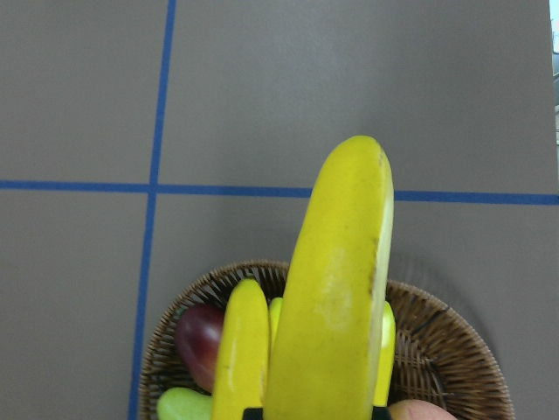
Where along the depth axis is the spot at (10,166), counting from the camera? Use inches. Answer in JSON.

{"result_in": 18.7}

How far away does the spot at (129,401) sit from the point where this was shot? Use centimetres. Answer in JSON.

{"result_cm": 41.3}

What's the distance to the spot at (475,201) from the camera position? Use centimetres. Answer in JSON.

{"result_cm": 38.8}

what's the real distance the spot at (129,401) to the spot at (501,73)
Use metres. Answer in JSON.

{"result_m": 0.502}

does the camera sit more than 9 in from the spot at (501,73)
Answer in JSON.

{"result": true}

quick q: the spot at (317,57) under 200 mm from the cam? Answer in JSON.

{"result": false}

